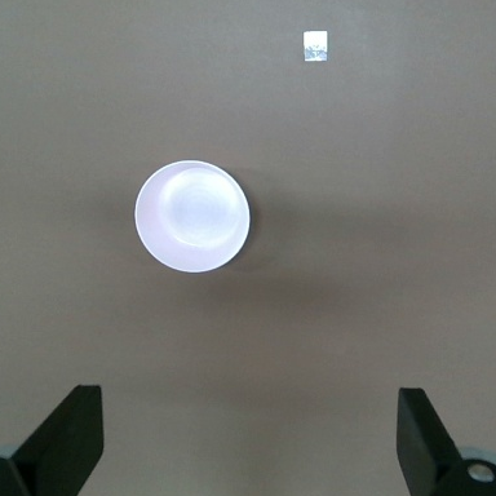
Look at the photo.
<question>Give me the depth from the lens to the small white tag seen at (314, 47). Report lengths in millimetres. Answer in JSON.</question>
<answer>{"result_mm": 533}</answer>
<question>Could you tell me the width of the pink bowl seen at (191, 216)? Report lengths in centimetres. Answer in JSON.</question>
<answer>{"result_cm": 12.8}</answer>
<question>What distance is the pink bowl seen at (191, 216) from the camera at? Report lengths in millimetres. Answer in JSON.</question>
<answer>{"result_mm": 572}</answer>
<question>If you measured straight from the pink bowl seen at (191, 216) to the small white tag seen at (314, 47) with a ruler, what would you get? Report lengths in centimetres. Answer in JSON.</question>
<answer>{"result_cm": 23.1}</answer>
